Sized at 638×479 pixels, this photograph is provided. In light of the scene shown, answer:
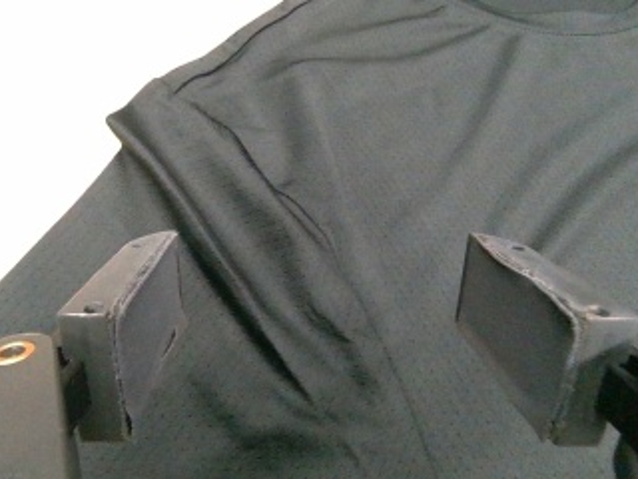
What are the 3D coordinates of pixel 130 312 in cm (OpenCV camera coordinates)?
(-3.1, 1.2, 7.0)

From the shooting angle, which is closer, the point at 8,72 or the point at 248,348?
the point at 248,348

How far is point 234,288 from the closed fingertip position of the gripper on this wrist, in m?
0.031

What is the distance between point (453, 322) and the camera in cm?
14.1

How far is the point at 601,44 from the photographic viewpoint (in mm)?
225

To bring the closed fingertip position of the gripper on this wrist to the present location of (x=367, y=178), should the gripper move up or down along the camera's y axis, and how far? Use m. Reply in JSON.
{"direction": "up", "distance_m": 0.030}

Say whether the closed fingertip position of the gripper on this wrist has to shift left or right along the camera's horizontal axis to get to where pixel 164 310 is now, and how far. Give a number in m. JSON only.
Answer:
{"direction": "left", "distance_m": 0.032}

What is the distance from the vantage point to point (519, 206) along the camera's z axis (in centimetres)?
16.8

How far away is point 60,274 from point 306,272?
7.5 cm

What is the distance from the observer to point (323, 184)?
0.156 m

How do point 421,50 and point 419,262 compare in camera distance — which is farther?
point 421,50

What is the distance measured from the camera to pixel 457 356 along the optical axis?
13.5 centimetres

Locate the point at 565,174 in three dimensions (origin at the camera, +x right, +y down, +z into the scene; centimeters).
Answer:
(9.8, -2.6, 18.0)

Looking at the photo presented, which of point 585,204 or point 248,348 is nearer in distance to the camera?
point 248,348

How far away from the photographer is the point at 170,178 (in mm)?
143

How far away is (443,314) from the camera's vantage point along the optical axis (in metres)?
0.141

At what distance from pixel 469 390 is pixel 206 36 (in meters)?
0.172

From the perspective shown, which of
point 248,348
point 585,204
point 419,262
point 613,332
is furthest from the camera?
point 585,204

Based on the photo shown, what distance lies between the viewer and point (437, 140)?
17.8cm

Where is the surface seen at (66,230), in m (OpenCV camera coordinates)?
(-0.081, -0.003, 0.132)

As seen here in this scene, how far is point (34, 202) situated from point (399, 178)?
5.05 inches

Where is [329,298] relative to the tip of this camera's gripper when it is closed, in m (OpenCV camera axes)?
(0.003, 0.011, 0.022)

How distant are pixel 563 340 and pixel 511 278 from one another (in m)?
0.015

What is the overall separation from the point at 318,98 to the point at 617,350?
138mm

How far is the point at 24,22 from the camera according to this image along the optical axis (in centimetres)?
17.3

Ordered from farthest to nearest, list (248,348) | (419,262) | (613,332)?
(419,262) → (248,348) → (613,332)

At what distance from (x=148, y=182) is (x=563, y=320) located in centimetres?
12.5
